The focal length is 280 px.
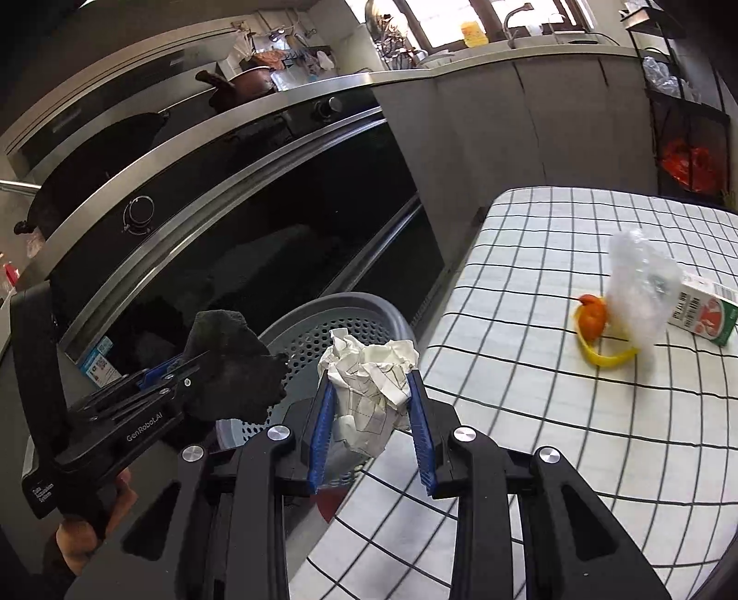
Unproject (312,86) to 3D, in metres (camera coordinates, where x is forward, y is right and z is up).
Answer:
(0.456, -0.125, 0.495)

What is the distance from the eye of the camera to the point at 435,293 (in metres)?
0.967

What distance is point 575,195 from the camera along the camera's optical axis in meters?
0.361

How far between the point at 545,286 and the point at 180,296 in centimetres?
50.1

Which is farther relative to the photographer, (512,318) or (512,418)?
(512,318)

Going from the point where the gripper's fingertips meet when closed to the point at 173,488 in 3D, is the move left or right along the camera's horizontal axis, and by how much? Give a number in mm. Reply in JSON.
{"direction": "left", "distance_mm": 51}

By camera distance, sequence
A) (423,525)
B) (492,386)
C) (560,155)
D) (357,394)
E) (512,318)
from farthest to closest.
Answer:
(560,155) → (512,318) → (492,386) → (423,525) → (357,394)

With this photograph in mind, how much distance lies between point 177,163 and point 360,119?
0.475 meters

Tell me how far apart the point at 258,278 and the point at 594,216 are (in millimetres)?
571

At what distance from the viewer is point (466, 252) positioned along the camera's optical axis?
1.154 meters

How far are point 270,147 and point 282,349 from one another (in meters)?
0.371

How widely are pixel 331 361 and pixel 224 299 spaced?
37.7cm

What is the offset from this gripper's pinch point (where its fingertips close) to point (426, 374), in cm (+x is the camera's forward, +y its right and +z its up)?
(13.6, 5.3, -2.0)

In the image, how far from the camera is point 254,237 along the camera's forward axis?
455 millimetres

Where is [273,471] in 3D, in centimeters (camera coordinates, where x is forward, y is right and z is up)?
(6.2, -2.5, -4.0)

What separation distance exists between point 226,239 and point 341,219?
0.879 feet

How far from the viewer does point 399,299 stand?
0.807m

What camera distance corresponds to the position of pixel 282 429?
0.079m

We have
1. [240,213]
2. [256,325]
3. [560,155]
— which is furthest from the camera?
[560,155]

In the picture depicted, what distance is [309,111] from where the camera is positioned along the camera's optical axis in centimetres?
48.5

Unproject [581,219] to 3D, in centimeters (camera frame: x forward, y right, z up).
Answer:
(32.7, 32.2, 14.7)

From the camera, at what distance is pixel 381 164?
2.234 ft

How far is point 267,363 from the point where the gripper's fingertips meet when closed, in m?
0.113

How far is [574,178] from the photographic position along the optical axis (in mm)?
847

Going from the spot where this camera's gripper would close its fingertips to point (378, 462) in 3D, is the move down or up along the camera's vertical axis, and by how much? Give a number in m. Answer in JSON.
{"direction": "down", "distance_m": 0.087}

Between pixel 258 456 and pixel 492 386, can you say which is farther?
pixel 492 386

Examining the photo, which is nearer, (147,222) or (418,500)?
(418,500)
